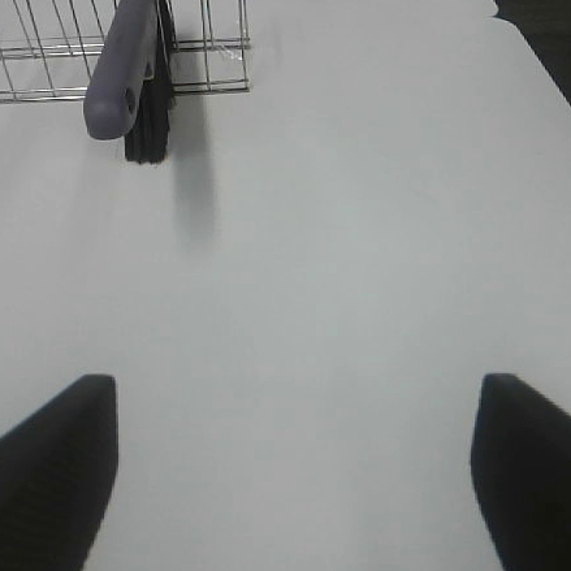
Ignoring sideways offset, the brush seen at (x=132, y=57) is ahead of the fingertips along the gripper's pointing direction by 36.4 centimetres.
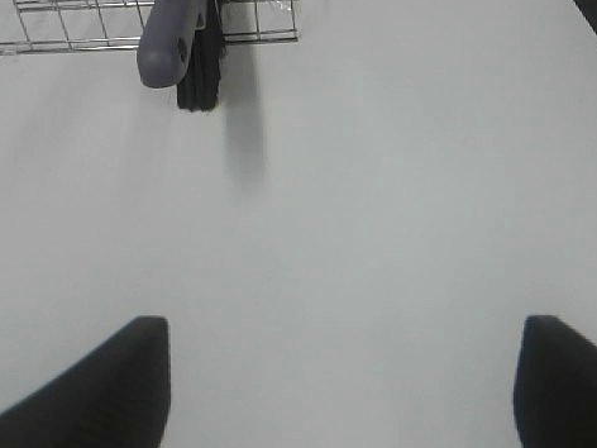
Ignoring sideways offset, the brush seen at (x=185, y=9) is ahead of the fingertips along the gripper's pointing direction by 36.3 centimetres.
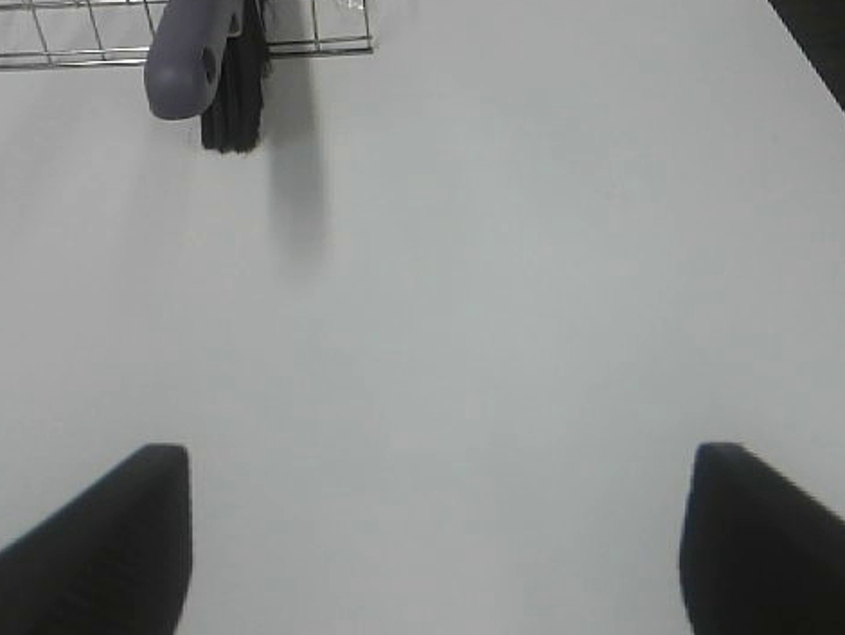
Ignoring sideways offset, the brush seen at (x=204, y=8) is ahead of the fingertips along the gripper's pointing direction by 35.6 centimetres.
